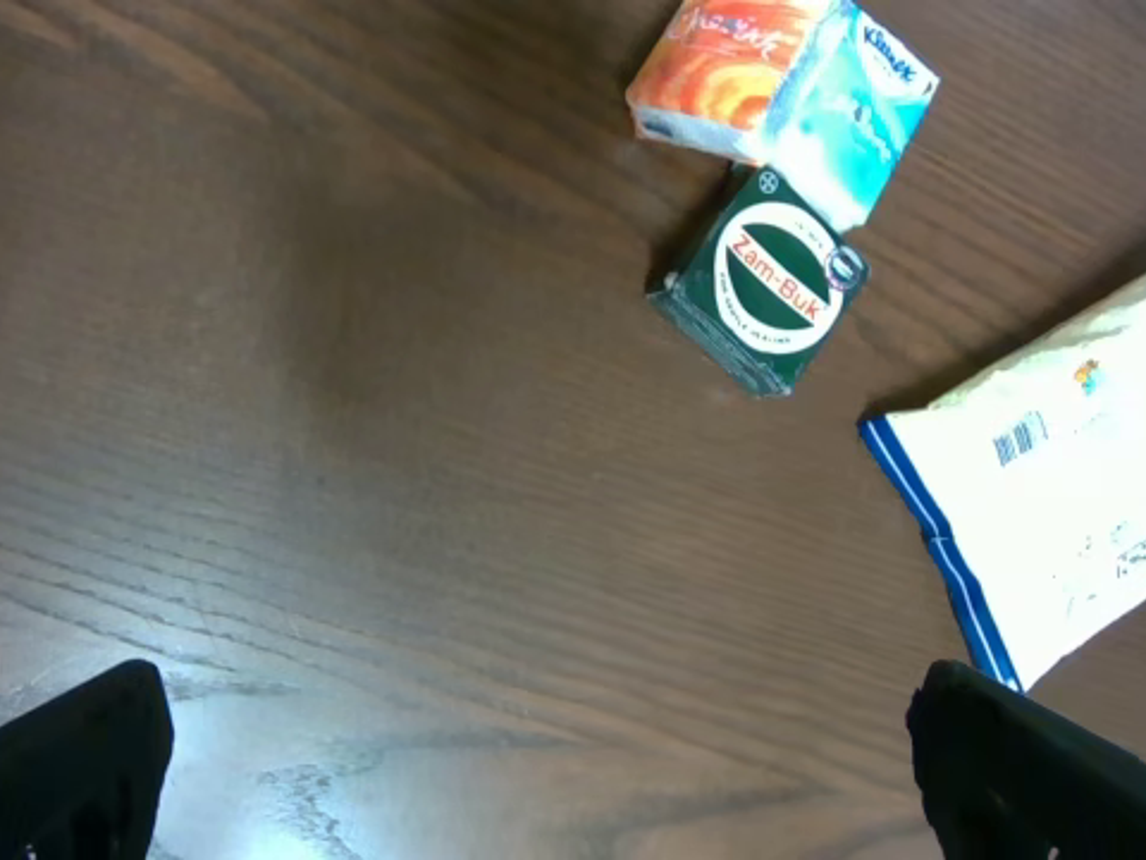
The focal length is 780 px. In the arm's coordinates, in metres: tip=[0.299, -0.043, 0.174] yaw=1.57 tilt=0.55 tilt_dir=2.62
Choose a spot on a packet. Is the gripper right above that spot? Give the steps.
Packet: pixel (1092, 464)
Spot straight below the gripper: (376, 536)
Offset right in the image ≈ 0.314 m
Offset up in the image ≈ 0.025 m
Image right, in the arm's axes = (cos(yaw), sin(yaw)) = (cos(1.57), sin(1.57)) = (0.001, 1.000)
Image up, in the arm's axes = (-sin(yaw), cos(yaw)) = (-1.000, 0.001)
Move = offset right · image right + offset up · image up = 0.314 · (0.001, 1.000) + 0.025 · (-1.000, 0.001) = (-0.025, 0.314) m
New position = tip + move = (0.299, -0.043) + (-0.025, 0.314) = (0.274, 0.271) m
Length of the move = √((-0.025)² + 0.314²) = 0.315 m
Lined up (within 0.02 m)? 0.315 ≥ 0.02, so no
